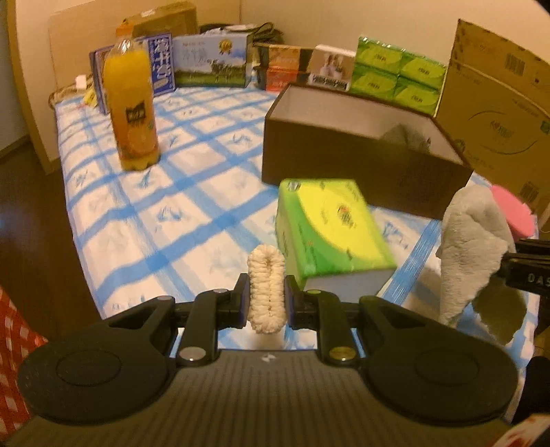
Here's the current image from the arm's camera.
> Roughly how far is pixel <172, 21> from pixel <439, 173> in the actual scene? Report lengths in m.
1.495 metres.
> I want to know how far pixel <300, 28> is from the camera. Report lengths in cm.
125.3 centimetres.
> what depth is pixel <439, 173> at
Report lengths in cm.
32.7 centimetres.
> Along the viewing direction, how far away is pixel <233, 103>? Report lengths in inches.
27.9 inches.
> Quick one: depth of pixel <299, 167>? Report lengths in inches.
15.2 inches.
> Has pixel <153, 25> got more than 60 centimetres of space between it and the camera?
Yes.
